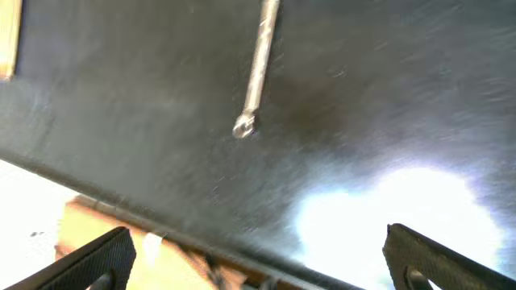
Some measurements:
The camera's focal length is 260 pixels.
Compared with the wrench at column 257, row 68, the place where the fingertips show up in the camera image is lower.
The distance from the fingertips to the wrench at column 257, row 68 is 25.7 centimeters.
